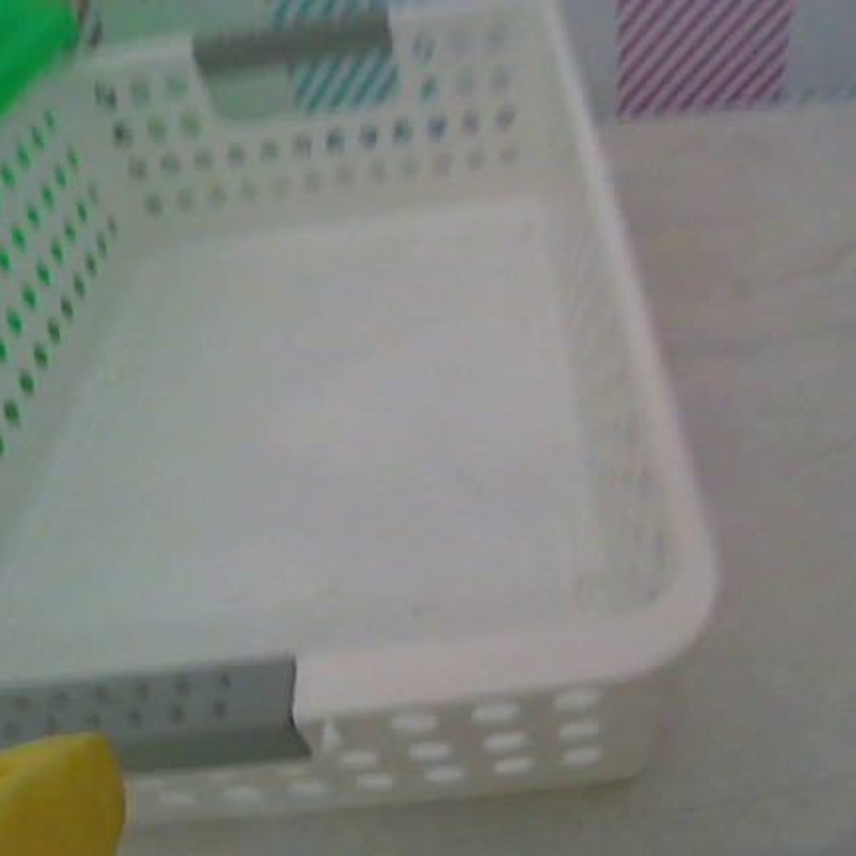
Does the hand show up to the right of the white basket @ (660, 496) in the frame? (Y/N) N
In which vertical direction, as seen in the image, should the gripper move to get farther from the white basket @ (660, 496)? Down
